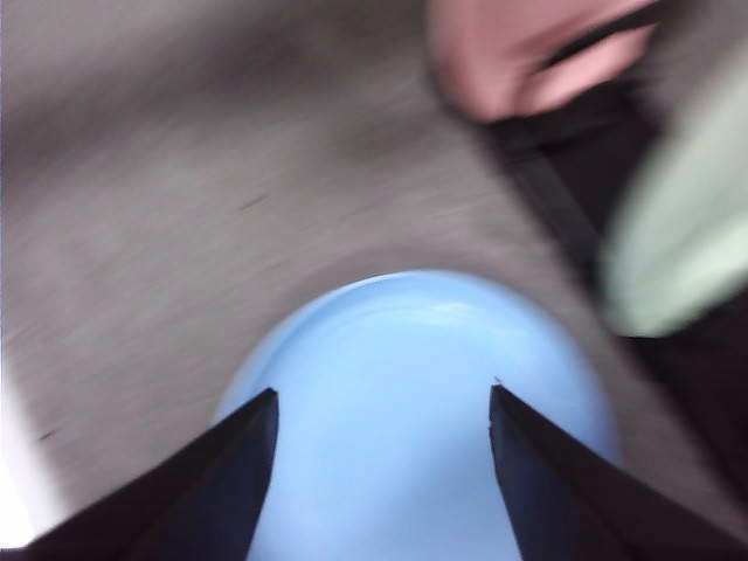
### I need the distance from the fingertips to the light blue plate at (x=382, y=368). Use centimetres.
16.9

